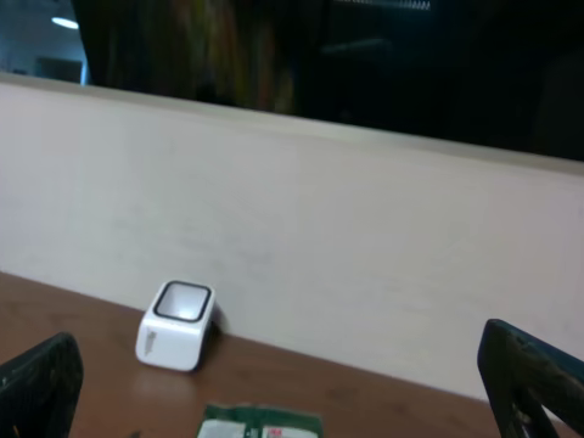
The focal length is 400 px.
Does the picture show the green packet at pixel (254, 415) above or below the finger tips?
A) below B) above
A
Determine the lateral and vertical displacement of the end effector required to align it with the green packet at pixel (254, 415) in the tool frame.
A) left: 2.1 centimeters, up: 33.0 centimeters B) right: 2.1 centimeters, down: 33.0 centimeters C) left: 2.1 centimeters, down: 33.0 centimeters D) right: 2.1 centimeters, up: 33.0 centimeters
C
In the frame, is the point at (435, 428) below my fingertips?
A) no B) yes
B
